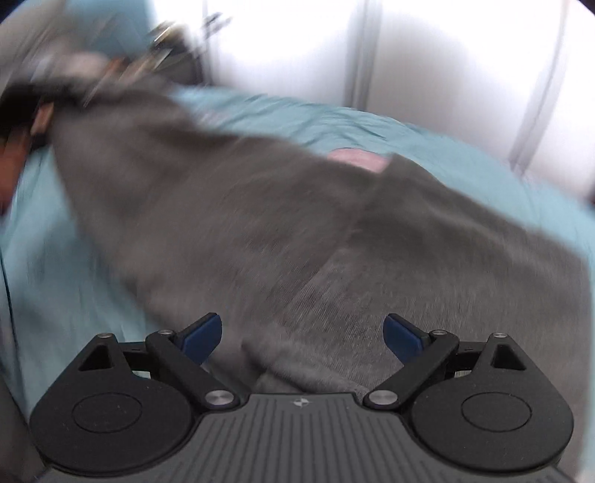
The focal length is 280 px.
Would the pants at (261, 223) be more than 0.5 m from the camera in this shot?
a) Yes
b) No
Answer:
b
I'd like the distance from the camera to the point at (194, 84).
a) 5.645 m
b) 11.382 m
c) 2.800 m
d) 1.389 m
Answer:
d
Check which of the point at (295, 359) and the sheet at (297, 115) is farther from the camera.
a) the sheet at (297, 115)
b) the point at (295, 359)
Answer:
a
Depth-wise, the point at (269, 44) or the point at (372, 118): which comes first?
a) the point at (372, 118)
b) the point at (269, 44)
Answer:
a
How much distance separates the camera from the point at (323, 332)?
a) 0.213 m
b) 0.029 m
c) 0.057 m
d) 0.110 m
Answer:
a
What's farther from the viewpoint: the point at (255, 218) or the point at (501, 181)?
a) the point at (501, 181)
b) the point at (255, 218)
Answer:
a
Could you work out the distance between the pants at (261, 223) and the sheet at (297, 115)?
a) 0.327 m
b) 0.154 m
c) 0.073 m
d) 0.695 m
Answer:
a
